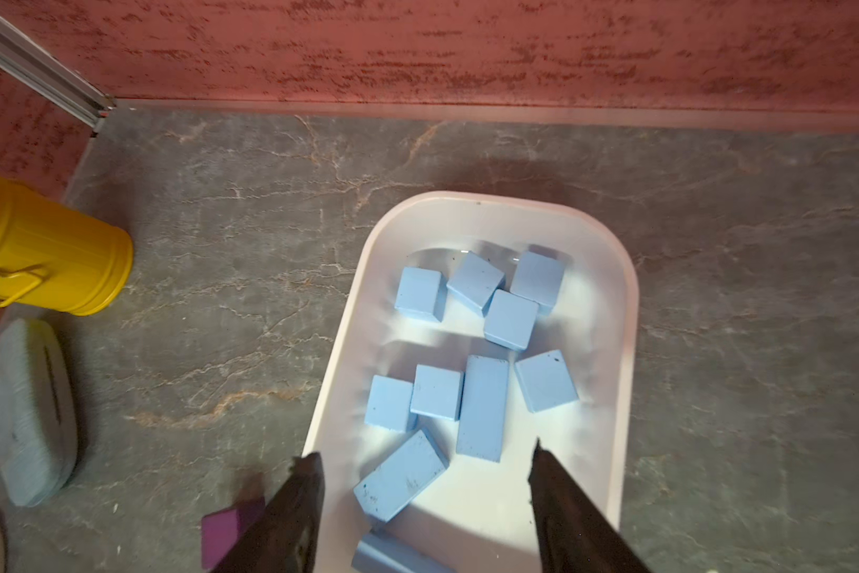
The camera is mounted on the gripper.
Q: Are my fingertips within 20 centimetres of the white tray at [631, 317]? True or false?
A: True.
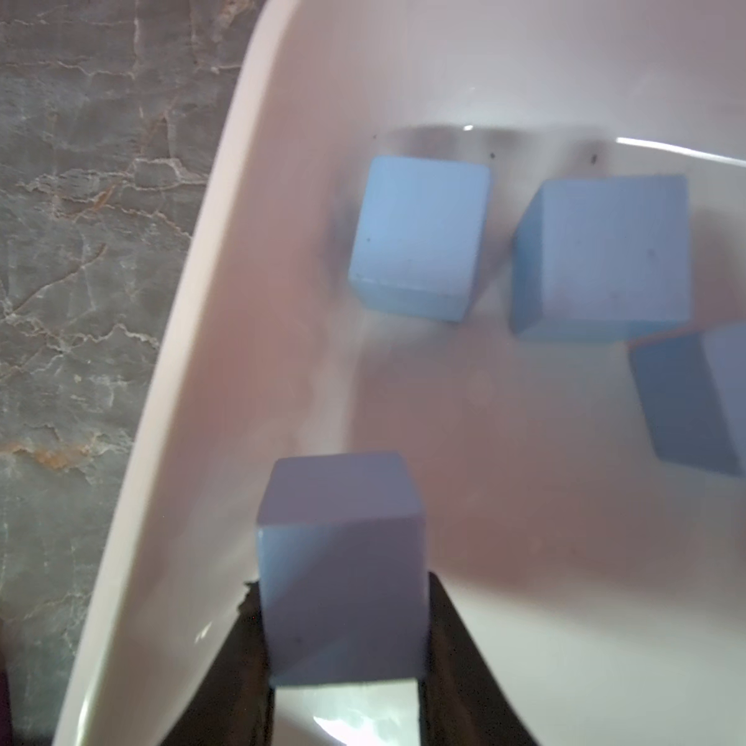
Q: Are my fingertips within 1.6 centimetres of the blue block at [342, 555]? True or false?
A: False.
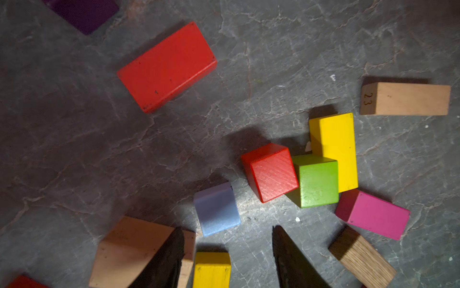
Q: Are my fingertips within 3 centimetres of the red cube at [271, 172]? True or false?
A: False.
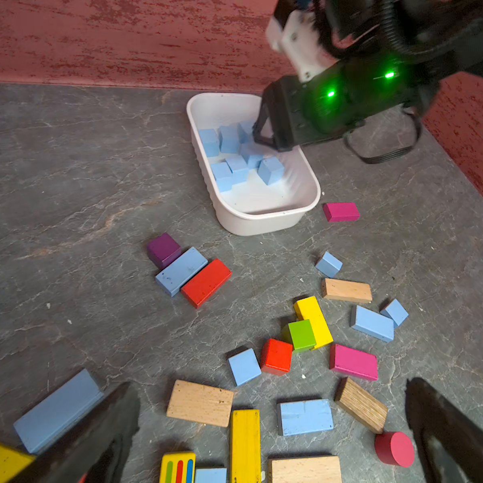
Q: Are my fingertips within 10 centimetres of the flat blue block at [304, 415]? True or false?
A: False.
